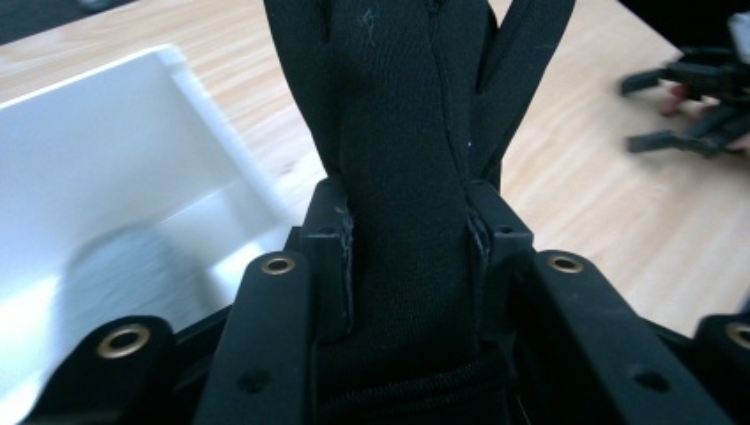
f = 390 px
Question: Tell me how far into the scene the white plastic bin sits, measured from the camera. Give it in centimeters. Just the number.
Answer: 22.5

